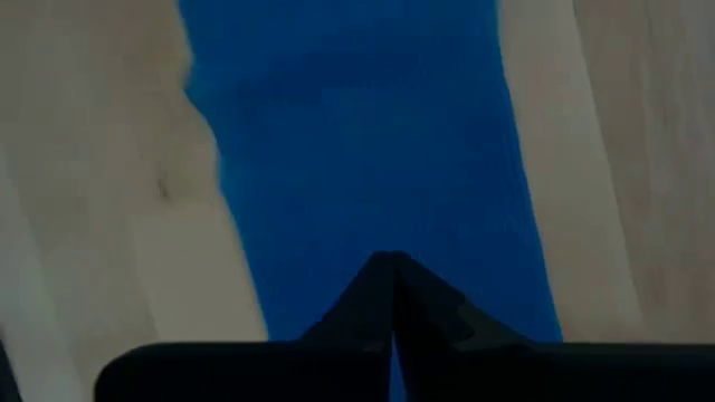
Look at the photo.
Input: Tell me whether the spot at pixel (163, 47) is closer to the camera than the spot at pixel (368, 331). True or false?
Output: False.
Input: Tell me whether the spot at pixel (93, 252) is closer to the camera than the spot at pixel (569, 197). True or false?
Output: False.
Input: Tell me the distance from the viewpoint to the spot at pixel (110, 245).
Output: About 14.3 centimetres.
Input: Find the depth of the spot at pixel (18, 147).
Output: About 14.5 centimetres.
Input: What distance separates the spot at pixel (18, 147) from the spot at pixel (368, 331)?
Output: About 16.9 centimetres.
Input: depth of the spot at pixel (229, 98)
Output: About 12.9 centimetres.
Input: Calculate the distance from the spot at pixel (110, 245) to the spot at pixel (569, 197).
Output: About 16.9 centimetres.
